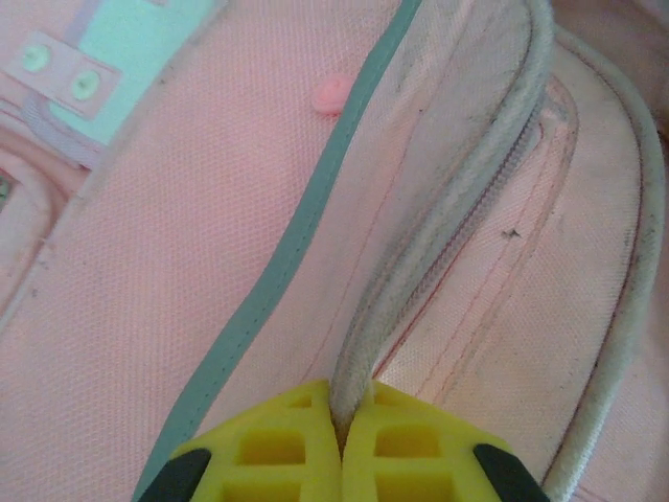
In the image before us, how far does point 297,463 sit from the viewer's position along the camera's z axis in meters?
0.067

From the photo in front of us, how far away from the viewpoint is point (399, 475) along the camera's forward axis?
5.9 cm

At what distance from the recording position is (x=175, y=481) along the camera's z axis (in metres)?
0.056

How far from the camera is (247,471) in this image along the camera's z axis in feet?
0.195

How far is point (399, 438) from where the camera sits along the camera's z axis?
0.072m

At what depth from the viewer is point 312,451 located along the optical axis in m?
0.064

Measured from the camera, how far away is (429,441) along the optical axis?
0.230 feet

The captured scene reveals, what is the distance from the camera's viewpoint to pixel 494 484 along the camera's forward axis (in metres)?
0.055

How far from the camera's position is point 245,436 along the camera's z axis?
0.225 feet
